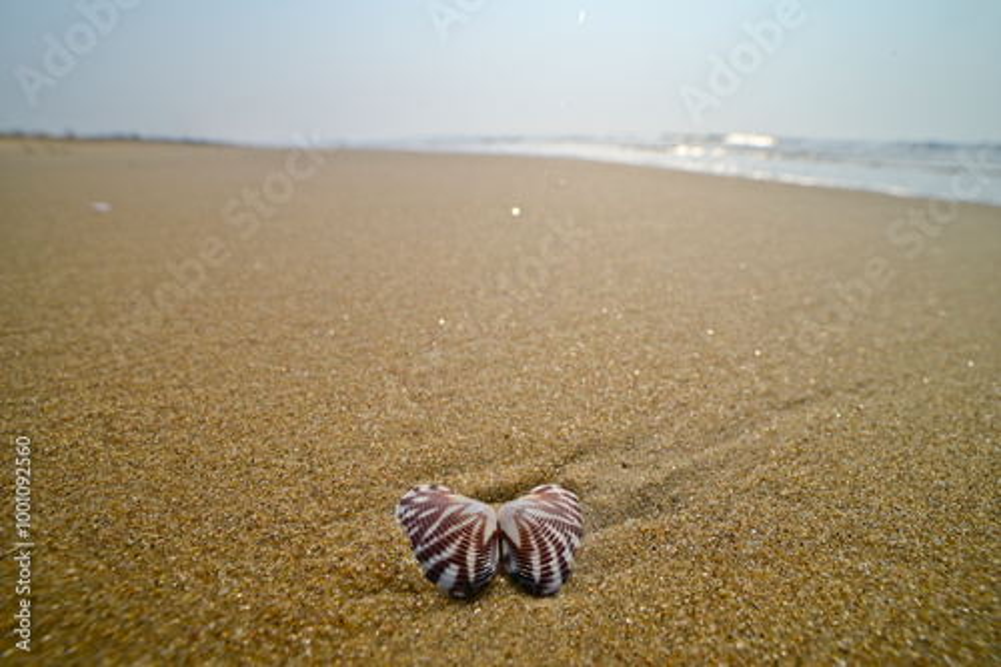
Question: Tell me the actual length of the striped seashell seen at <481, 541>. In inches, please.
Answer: 1.7 inches

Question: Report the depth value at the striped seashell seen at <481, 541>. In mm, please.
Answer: 140 millimetres

